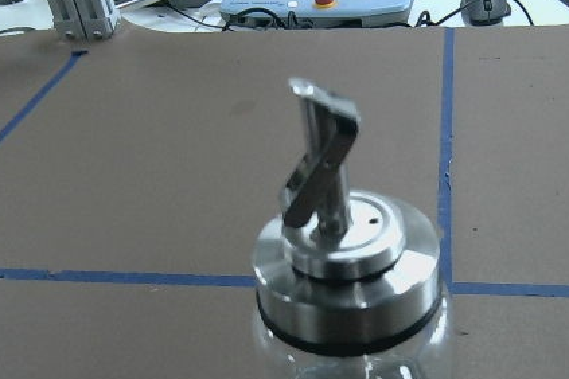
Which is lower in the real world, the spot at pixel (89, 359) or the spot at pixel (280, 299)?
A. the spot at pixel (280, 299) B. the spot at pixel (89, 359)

B. the spot at pixel (89, 359)

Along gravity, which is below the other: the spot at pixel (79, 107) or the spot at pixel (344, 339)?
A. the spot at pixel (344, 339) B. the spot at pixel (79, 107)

B. the spot at pixel (79, 107)

